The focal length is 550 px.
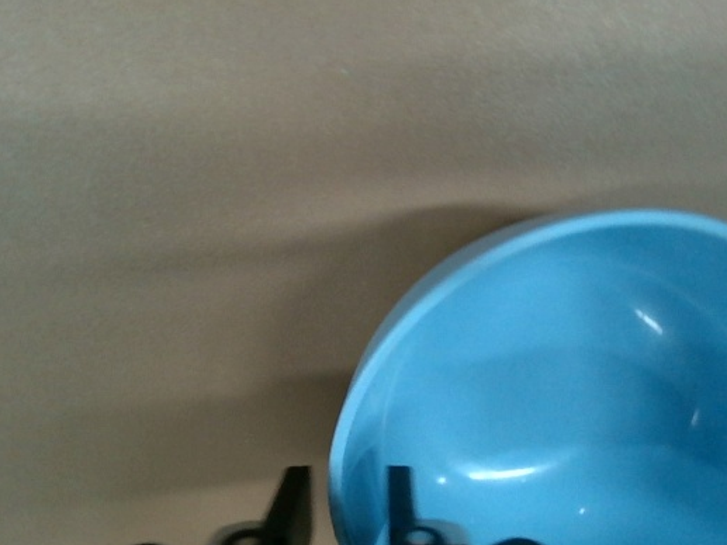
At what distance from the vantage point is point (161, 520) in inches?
7.53

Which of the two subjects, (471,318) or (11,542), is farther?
(11,542)

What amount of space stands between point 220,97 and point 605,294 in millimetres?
124

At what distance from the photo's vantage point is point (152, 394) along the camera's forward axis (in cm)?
17.6

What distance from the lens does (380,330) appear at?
0.472 ft

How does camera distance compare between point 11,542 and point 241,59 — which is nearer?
point 241,59

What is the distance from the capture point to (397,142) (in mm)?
158

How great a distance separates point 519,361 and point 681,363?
0.163ft

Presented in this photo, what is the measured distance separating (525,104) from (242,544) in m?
0.14

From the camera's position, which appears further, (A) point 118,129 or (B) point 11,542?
(B) point 11,542

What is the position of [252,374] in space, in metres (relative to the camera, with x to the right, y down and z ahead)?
(-0.036, 0.033, 0.176)

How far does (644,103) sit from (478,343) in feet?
0.28

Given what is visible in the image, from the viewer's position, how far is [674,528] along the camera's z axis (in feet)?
0.51

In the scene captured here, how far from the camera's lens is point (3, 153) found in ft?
0.50

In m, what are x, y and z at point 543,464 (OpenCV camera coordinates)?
(0.060, 0.064, 0.176)

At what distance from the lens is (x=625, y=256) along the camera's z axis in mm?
152

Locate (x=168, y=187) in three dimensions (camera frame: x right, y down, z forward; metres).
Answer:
(-0.055, -0.024, 0.157)

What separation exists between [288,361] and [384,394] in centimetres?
3.4

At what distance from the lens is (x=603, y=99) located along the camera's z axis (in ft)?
0.52

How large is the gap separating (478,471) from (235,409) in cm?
8.3

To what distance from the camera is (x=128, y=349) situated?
0.17 m
